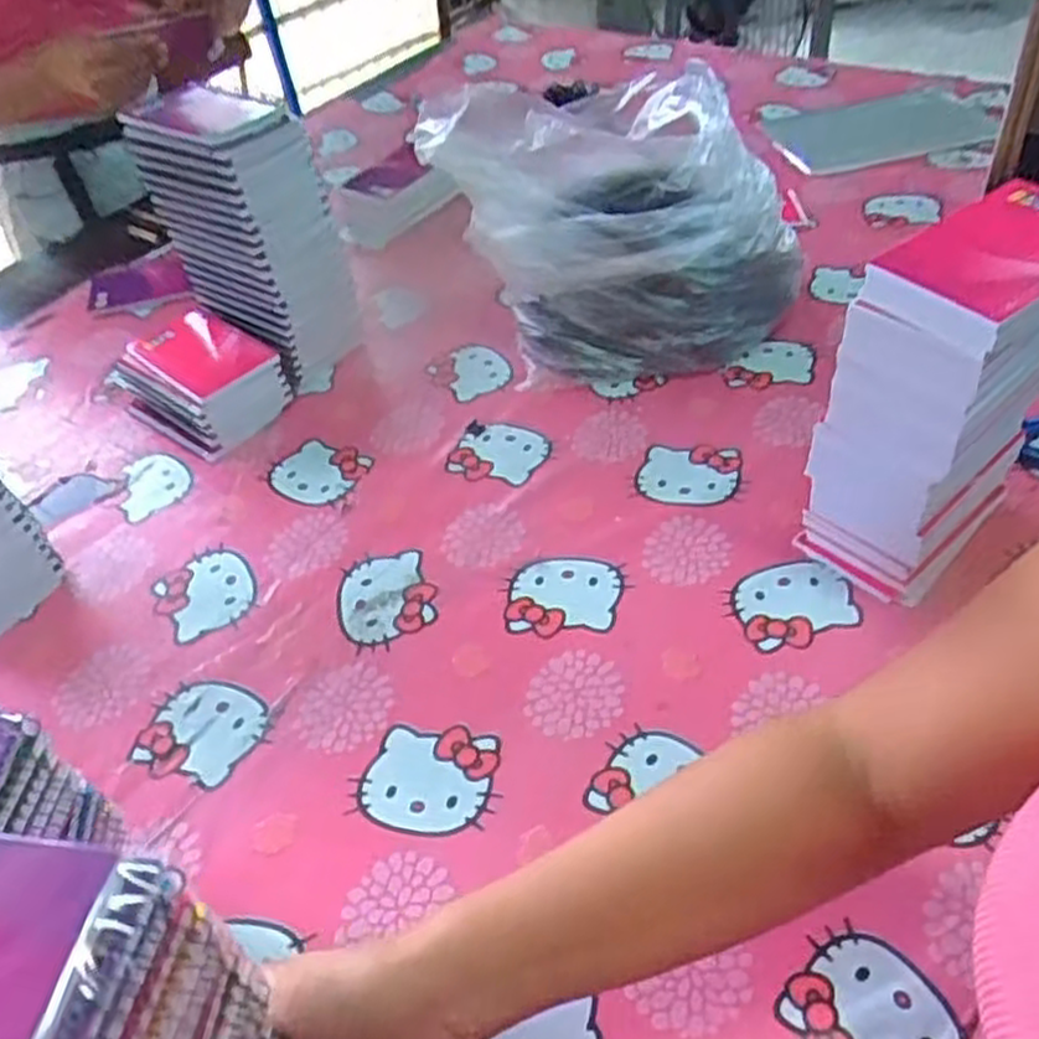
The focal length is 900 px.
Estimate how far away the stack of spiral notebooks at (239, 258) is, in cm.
81.8
